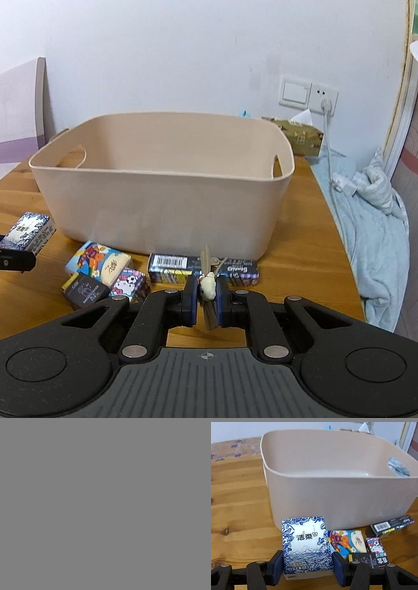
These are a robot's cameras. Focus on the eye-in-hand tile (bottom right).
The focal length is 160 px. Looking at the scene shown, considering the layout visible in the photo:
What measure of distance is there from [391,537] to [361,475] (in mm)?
206

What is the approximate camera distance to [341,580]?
0.100 meters

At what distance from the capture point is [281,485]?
18.1 centimetres

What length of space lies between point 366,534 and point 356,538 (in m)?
0.042

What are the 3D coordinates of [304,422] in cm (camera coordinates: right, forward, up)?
(-3.9, 63.6, 35.9)

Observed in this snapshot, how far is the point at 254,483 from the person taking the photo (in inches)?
14.16

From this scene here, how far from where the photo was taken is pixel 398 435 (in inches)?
31.30

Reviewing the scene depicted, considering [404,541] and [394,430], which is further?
[394,430]

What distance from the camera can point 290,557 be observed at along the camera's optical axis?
0.138 meters

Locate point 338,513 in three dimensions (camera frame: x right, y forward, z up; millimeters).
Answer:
(34, 229, -10)

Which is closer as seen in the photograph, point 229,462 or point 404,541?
point 404,541

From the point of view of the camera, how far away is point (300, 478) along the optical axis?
0.567ft

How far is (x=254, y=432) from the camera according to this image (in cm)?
59.8

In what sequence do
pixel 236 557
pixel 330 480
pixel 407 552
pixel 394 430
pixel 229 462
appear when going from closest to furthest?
pixel 330 480 < pixel 236 557 < pixel 407 552 < pixel 229 462 < pixel 394 430

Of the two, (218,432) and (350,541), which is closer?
(350,541)

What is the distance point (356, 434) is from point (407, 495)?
0.665 feet

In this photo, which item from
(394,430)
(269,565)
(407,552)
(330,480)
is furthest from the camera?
(394,430)

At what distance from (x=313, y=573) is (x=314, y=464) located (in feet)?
0.979

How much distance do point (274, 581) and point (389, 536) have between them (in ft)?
0.829

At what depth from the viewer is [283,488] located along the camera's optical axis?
7.22 inches

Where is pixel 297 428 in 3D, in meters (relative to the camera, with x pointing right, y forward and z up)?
(-0.070, 0.643, 0.337)

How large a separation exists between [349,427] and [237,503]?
2.088 feet

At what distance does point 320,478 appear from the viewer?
17.7 cm
